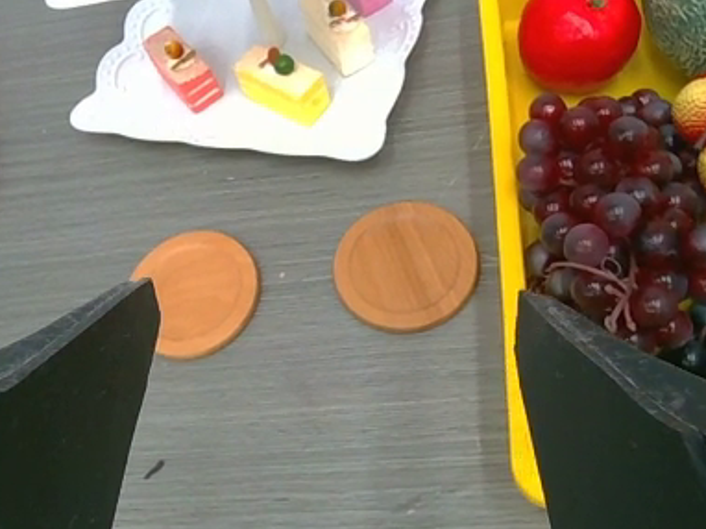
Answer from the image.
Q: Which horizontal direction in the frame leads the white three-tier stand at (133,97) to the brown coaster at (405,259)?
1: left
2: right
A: 2
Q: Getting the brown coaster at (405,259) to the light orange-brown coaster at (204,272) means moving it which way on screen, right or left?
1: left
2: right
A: 1
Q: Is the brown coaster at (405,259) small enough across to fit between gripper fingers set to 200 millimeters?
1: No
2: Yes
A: 2
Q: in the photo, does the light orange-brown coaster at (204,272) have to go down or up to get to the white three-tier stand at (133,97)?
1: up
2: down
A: 1
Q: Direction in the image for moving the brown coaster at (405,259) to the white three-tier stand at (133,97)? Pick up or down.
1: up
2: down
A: 1
